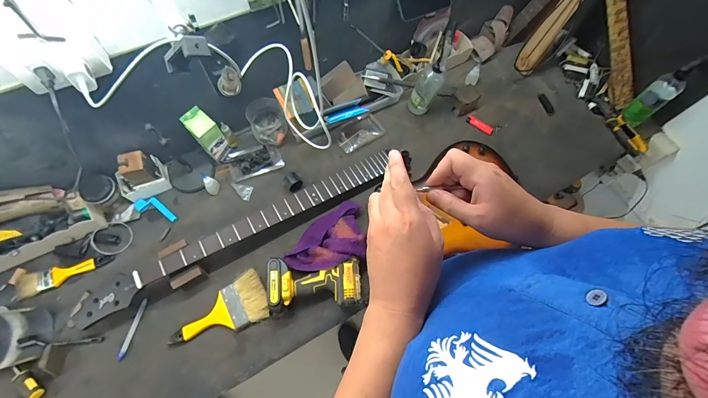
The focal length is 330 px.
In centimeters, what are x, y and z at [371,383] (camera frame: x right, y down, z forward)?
(1.8, 18.6, 32.9)

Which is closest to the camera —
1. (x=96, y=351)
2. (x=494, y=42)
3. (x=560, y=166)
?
(x=96, y=351)

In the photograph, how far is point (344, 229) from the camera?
2.545 feet

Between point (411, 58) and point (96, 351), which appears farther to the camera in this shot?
point (411, 58)

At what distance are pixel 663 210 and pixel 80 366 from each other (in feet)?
5.50

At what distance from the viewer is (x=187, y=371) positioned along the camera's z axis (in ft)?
2.30

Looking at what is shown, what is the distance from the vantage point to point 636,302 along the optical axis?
8.27 inches

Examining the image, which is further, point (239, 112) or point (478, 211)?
point (239, 112)

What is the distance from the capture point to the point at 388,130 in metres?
0.94

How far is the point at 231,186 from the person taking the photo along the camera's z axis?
858 mm

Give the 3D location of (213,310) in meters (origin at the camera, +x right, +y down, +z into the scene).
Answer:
(-0.316, 0.252, 0.733)

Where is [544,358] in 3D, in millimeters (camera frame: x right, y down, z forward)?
(120, 100, 205)

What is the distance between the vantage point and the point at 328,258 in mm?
749

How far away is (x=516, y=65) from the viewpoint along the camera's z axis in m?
1.04

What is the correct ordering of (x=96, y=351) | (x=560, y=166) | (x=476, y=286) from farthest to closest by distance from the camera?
(x=560, y=166) > (x=96, y=351) > (x=476, y=286)

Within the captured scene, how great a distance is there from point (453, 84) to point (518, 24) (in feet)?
0.96

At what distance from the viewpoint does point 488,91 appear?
3.411ft

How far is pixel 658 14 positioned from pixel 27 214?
163.9 centimetres

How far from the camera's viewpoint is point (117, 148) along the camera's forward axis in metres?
0.76

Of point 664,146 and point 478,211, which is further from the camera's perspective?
point 664,146

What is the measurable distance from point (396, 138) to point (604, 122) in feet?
2.12

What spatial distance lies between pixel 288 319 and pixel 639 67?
1.20 m

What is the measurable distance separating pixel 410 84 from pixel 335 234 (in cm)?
49.8
